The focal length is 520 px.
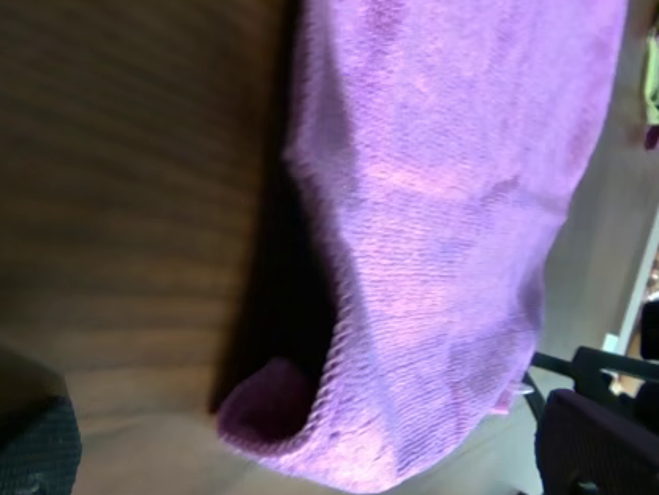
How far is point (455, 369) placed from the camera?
24.3 centimetres

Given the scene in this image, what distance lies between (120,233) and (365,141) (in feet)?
0.246

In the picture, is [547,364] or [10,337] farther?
[547,364]

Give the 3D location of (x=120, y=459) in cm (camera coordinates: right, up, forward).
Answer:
(-4.5, -4.6, 10.9)

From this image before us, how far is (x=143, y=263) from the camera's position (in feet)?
0.327

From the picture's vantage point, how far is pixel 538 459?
98mm

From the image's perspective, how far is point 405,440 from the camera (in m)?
0.195

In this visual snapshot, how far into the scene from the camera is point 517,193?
10.32 inches

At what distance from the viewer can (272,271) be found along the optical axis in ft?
0.436

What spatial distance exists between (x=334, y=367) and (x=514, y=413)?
1.215 ft

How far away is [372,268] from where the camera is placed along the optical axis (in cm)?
16.7

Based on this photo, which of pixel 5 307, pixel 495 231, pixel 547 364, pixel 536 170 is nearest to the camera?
pixel 5 307

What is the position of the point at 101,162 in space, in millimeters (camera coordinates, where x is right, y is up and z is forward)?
(-40, 15, 87)

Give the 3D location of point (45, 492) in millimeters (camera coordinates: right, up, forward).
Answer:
(-47, -40, 81)

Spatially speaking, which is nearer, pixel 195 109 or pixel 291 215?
pixel 195 109

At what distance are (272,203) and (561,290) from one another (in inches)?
15.67

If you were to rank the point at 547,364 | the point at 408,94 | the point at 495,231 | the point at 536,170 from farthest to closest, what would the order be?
the point at 547,364
the point at 536,170
the point at 495,231
the point at 408,94

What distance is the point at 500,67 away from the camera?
210 mm

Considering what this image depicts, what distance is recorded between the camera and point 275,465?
0.385ft

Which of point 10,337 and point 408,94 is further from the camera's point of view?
point 408,94

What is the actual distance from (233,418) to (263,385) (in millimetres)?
12

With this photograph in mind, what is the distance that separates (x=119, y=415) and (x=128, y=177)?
0.164ft
